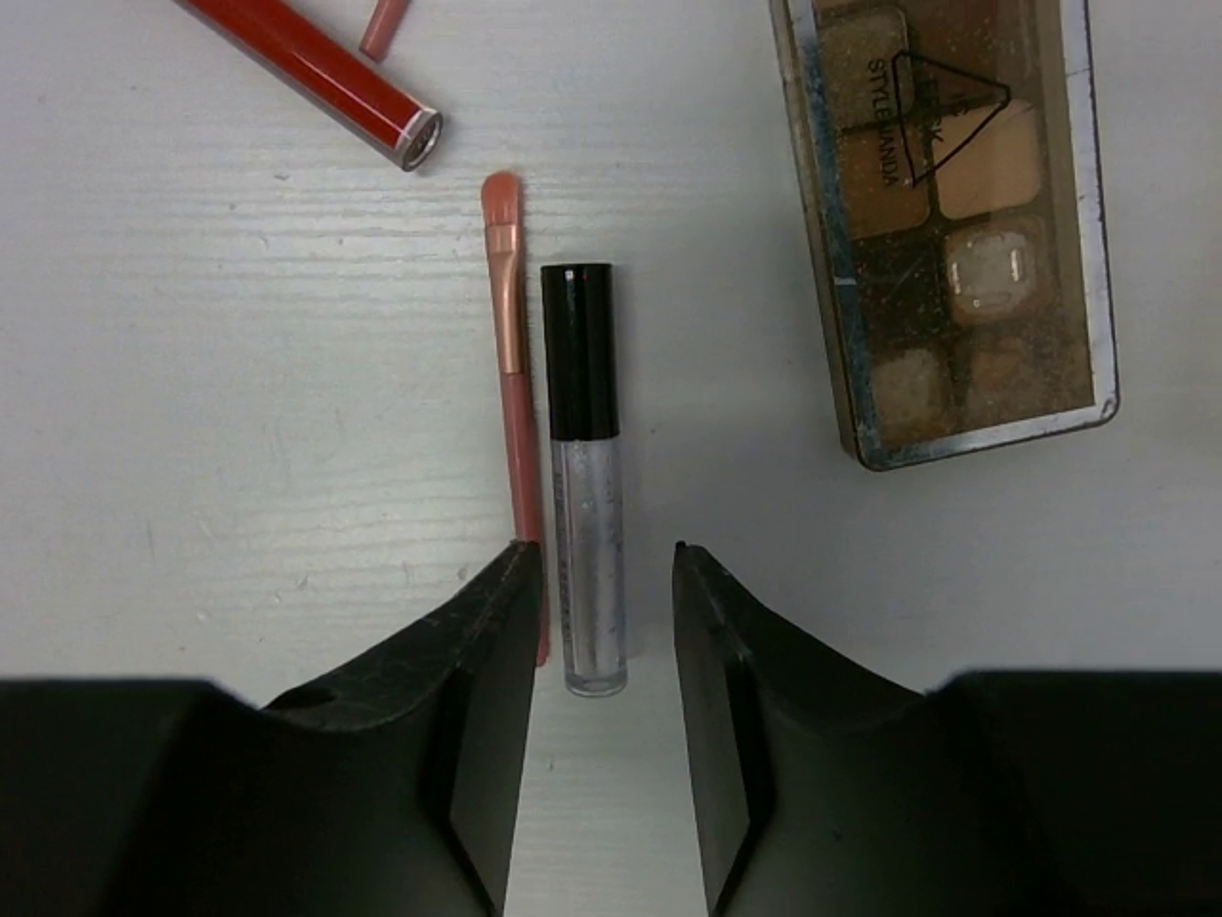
the black cap at [581, 354] overall length ... 3.4 centimetres
required jaw opening for the black cap at [581, 354] ... 1.3 centimetres
the dark-red stick at [316, 65] camera range ... 13.6 centimetres
range the thin pink brush at [510, 383] to the dark-red stick at [316, 65] ... 6.8 centimetres
